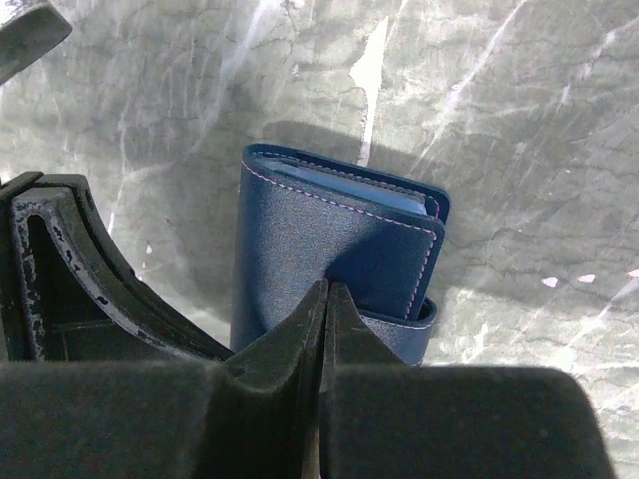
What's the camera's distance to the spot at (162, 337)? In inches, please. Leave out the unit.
5.5
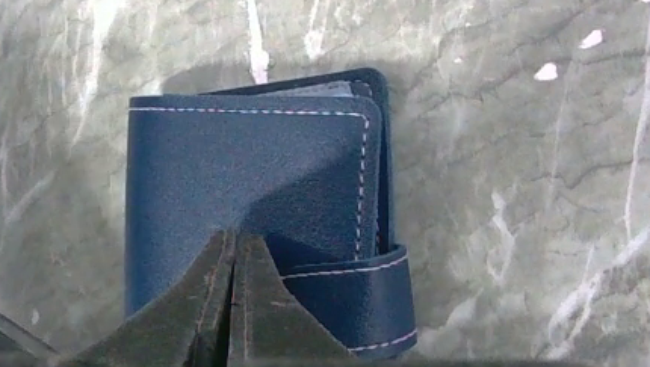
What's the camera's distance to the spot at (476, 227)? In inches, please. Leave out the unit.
5.9
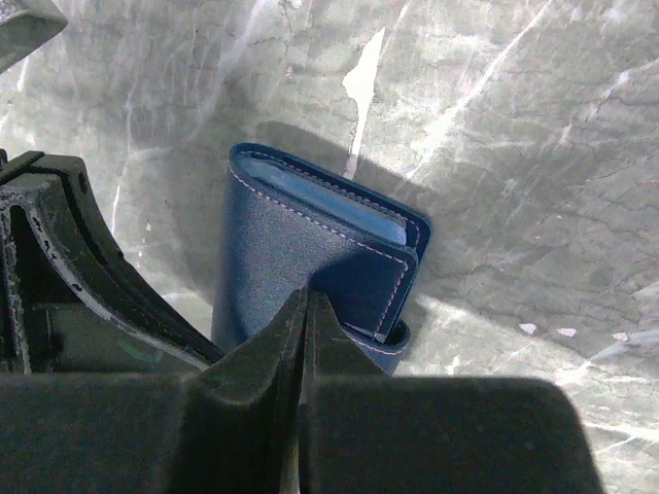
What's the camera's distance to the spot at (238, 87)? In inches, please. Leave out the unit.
6.2
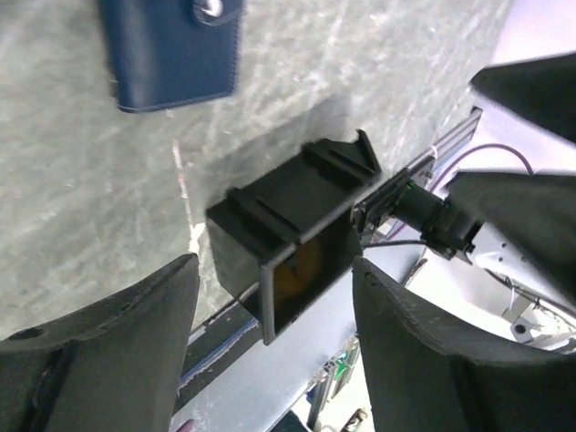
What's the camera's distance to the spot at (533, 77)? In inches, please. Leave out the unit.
7.8
